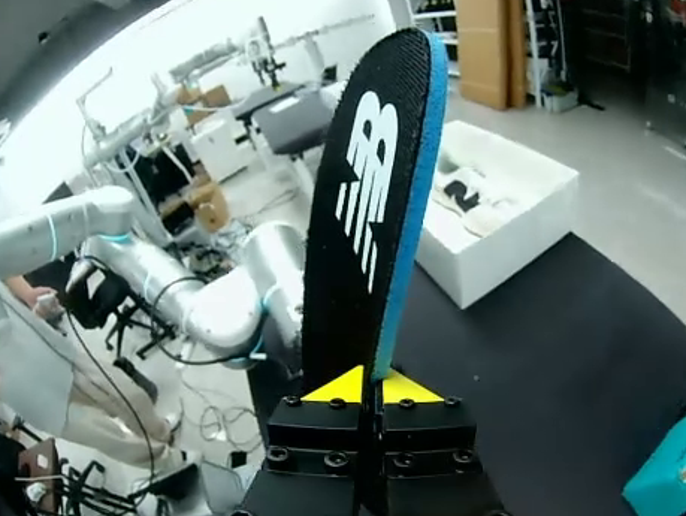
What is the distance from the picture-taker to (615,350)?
13.35 inches

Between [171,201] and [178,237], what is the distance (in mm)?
2068

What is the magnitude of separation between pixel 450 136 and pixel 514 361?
54.7cm

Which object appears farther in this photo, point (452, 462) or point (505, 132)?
point (505, 132)

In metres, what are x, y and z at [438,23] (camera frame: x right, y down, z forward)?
(1.355, -3.589, 3.692)

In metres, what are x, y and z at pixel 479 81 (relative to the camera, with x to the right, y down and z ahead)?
(1.449, -1.953, 2.860)

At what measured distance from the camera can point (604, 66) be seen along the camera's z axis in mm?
2864

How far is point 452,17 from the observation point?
3.337 m

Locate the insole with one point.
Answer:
(368,225)

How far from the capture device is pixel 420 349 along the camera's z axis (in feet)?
1.593

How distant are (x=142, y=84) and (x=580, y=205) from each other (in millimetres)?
5038

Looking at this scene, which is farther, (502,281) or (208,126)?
(208,126)

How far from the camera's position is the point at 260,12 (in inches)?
127.01

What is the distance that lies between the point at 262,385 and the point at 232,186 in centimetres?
334.7

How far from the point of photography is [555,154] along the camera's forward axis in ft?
6.539

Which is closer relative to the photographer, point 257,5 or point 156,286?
point 156,286

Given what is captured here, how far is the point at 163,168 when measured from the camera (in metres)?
3.790

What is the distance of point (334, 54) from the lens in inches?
150.53
